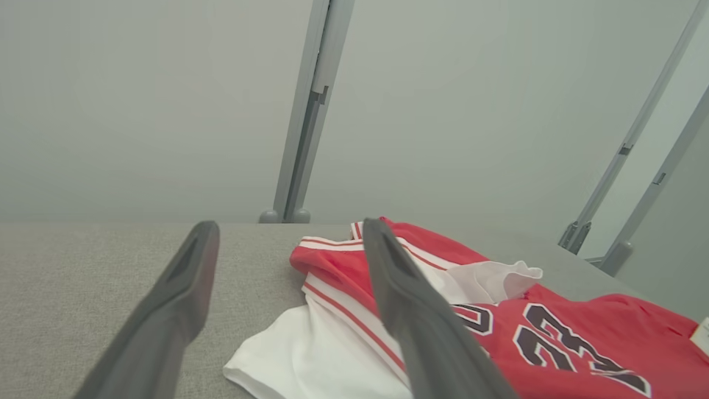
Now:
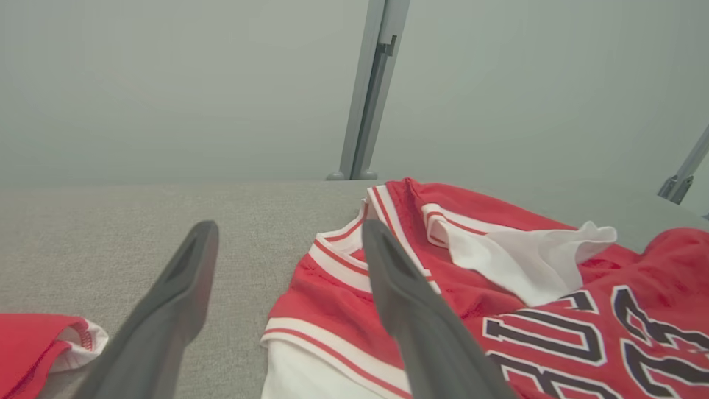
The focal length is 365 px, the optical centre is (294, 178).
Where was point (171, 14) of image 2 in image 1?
[103, 48]
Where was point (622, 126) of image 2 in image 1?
[529, 178]
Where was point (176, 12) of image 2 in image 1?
[109, 47]
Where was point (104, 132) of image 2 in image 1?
[20, 163]
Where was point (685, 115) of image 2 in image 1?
[581, 169]
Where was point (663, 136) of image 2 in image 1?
[563, 187]
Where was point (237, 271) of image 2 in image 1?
hidden
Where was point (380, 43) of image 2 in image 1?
[313, 92]
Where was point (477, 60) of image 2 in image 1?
[402, 113]
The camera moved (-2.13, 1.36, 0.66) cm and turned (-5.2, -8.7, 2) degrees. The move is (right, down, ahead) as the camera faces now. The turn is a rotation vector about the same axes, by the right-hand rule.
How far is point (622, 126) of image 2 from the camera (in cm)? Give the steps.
Match in image 1: (529, 178)
Lens distortion: too large to triangulate
Estimated depth ≈ 79.7 cm
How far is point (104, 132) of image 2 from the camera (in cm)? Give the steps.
Match in image 1: (20, 163)
Lens distortion: small
Without the rotation = (20, 163) rotated by (5.2, 8.7, -2) degrees = (96, 140)
Disparity in x = 96 − 104 = -8 px, too small to triangulate
Estimated depth ≈ 56.7 cm
